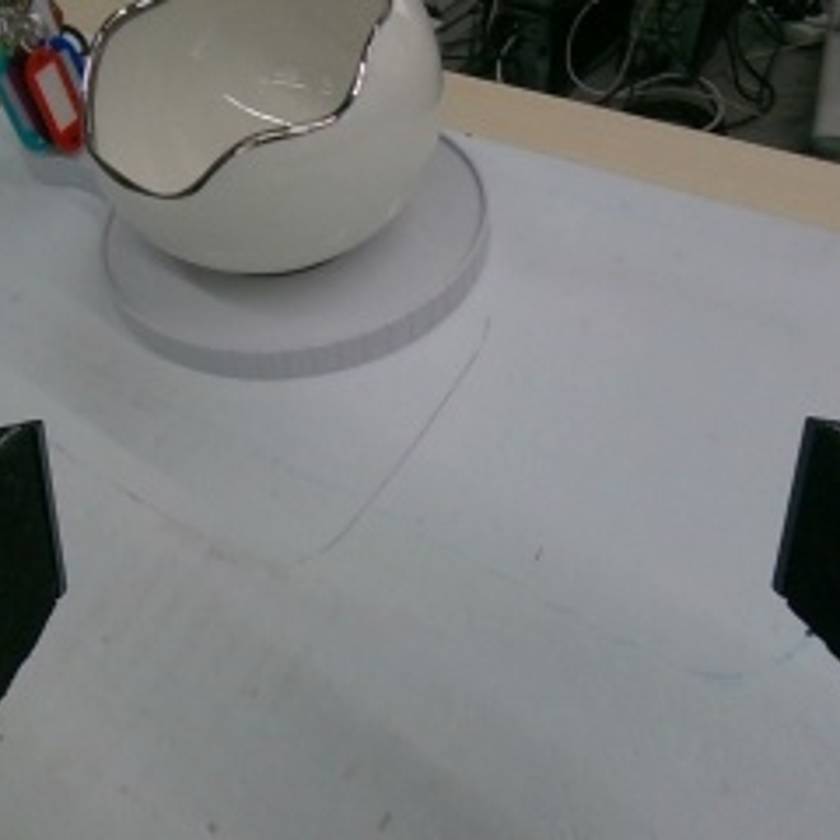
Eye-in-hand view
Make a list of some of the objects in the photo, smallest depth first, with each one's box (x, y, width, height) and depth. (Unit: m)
round grey disc: [105, 136, 381, 242]; 0.290 m
white ceramic bowl: [84, 0, 357, 273]; 0.319 m
colorful key tag: [24, 46, 60, 108]; 0.341 m
colorful key tag: [49, 28, 39, 52]; 0.349 m
black cable: [724, 7, 64, 123]; 1.471 m

